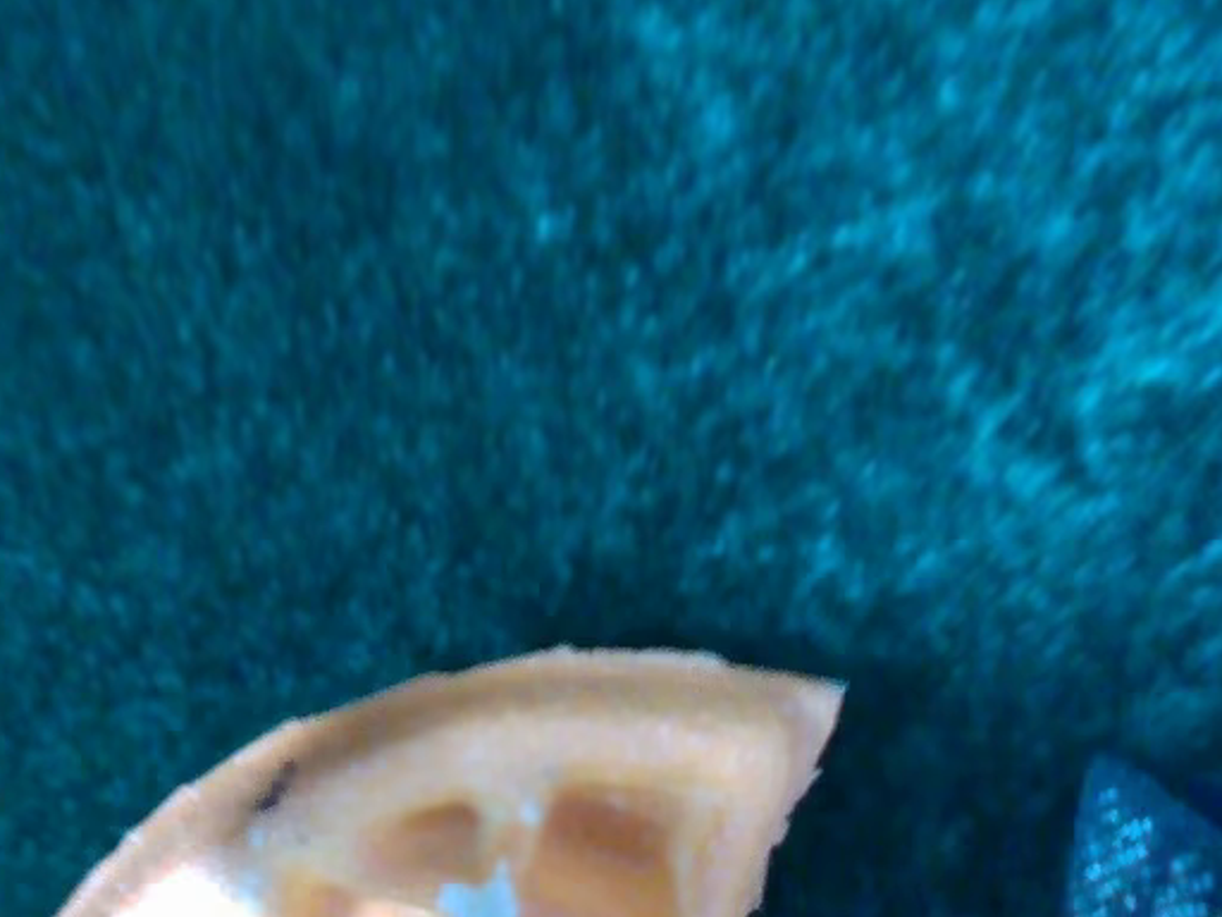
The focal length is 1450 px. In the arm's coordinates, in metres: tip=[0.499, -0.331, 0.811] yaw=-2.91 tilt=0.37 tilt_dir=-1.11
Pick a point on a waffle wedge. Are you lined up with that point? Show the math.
Waffle wedge: at (442, 908)
Where the gripper would land: (508, 782)
Offset right in the image ≈ -0.006 m
Offset up in the image ≈ -0.013 m
Image right, in the arm's axes = (cos(yaw), sin(yaw)) = (cos(-2.91), sin(-2.91)) = (-0.973, -0.230)
Image up, in the arm's axes = (-sin(yaw), cos(yaw)) = (0.230, -0.973)
Move = offset right * image right + offset up * image up = -0.006 * (-0.973, -0.230) + (-0.013) * (0.230, -0.973) = (0.003, 0.014) m
Goal = tip + move = (0.499, -0.331) + (0.003, 0.014) = (0.502, -0.317) m
Distance to move = sqrt(0.003^2 + 0.014^2) = 0.014 m
Lined up (within 0.02 m)? 0.014 < 0.02, so yes
